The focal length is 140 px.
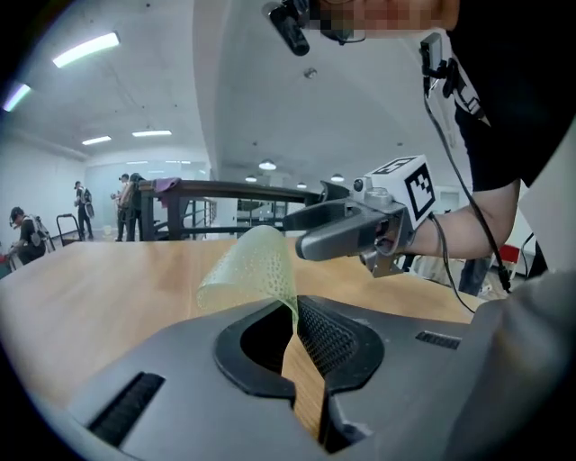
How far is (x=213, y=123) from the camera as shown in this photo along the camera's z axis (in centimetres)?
169.0

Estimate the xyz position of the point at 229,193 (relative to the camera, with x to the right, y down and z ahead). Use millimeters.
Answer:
(-324, -198, 676)

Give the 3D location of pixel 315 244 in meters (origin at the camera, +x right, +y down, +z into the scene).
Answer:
(0.022, 0.013, 0.120)

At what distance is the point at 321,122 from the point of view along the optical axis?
3310mm

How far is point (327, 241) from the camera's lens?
0.120m

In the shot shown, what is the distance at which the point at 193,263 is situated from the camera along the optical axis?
326 millimetres

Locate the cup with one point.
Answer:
(252, 266)

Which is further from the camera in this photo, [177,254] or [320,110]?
[320,110]

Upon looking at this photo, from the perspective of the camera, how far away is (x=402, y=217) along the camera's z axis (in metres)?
0.125

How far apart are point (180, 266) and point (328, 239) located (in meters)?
0.376

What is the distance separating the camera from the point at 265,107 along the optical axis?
9.115ft

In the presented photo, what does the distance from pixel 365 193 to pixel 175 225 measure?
797 mm

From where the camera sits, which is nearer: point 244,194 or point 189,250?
point 189,250

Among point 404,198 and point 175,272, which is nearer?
point 404,198

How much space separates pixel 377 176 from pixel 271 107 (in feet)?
13.480

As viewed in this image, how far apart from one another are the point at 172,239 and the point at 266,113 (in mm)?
4074

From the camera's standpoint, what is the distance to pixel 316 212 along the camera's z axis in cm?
22.3

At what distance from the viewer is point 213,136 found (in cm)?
210.0
